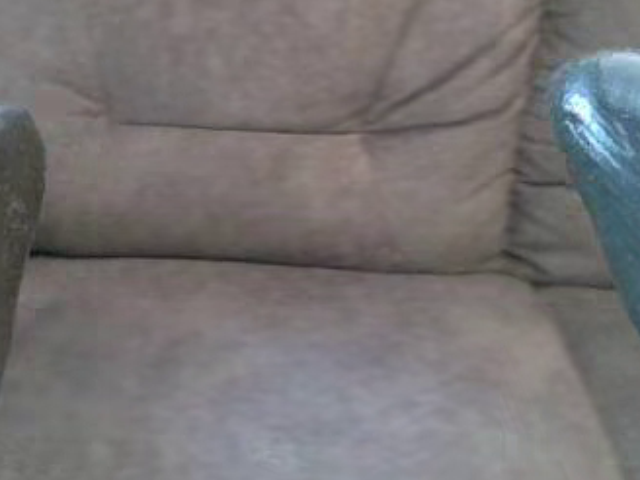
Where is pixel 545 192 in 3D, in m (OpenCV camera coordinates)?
(0.196, -0.045, 0.721)

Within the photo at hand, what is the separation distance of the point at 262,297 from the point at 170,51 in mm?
219

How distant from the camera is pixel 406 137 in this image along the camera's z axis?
2.260 feet

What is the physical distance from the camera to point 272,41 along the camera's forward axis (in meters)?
0.647

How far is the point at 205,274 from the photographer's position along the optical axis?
2.219 ft

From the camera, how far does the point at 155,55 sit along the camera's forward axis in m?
0.639

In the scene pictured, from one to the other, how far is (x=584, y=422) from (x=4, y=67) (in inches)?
20.67

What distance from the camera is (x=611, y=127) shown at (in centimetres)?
8.9

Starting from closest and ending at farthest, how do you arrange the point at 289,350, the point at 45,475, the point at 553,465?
1. the point at 45,475
2. the point at 553,465
3. the point at 289,350

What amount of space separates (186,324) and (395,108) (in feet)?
0.838

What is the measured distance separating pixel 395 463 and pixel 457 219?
10.12 inches

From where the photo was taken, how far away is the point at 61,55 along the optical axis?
2.070 ft

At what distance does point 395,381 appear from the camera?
584mm

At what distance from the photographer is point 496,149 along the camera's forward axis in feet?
2.319

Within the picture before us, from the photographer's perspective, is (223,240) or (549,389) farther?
(223,240)

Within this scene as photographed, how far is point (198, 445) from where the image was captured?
0.514 meters

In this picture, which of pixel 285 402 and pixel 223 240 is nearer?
pixel 285 402

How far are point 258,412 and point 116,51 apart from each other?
0.317 m

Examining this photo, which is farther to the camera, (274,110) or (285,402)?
(274,110)

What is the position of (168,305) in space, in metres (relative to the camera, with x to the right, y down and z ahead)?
(-0.123, 0.052, 0.633)

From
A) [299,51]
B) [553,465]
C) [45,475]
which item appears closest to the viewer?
[45,475]

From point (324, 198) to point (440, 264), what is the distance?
0.122m

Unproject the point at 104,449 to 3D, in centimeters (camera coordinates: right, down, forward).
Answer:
(-13.9, 13.3, 50.6)
